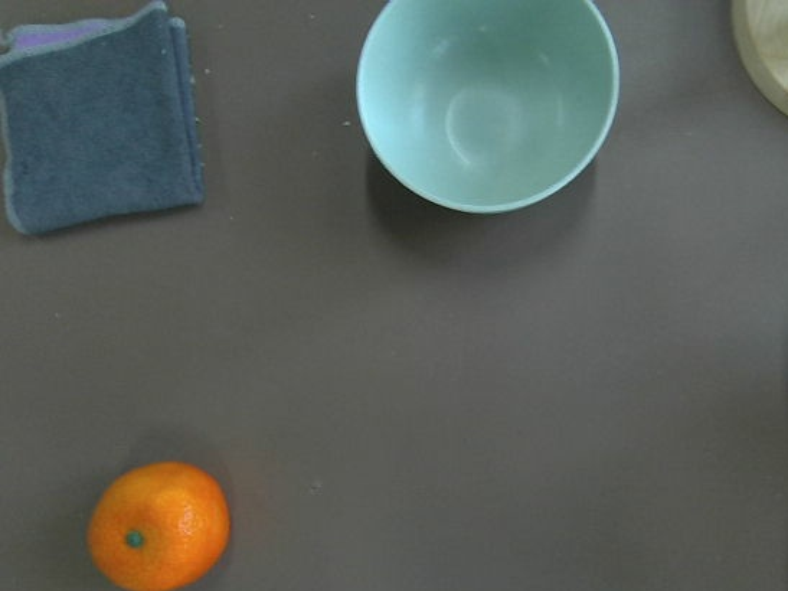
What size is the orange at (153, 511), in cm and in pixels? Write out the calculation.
Actual span ≈ 6.8 cm
Endpoints: (138, 467), (178, 586)
Apparent span = √((178 - 138)² + (586 - 467)²) = 126 px
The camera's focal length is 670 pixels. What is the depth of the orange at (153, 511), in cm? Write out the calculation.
Depth = focal length · actual span / apparent span = 670 · 6.8 / 126 = 36.2 cm
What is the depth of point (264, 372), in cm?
40.4
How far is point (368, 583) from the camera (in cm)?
39.2
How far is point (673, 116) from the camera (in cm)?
38.6
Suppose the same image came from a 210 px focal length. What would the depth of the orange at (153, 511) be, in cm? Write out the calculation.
Depth = focal length · actual span / apparent span = 210 · 6.8 / 126 = 11.3 cm
